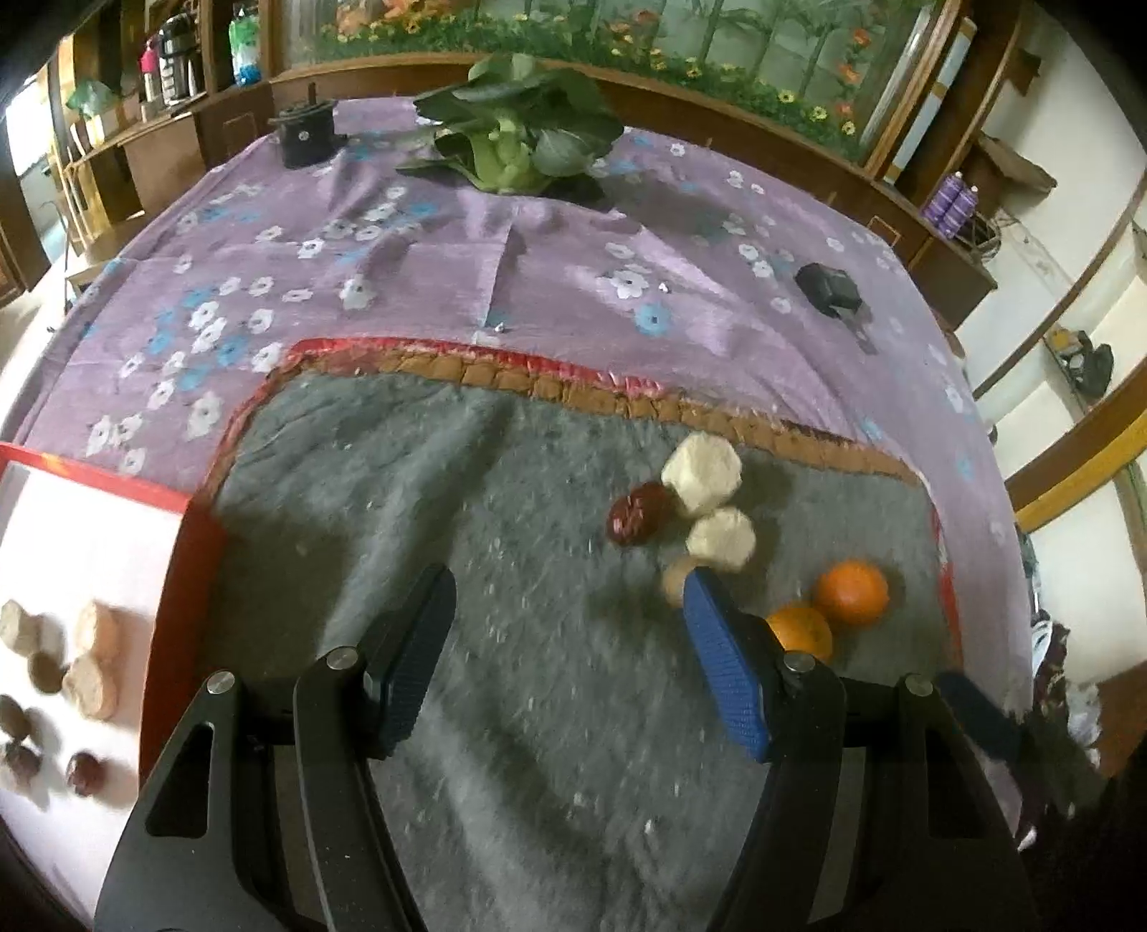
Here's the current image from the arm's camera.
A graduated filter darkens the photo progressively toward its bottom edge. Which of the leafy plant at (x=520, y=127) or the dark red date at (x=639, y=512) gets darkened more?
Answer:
the dark red date
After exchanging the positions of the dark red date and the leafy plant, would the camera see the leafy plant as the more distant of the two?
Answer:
no
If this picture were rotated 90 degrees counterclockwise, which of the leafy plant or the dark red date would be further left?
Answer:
the leafy plant
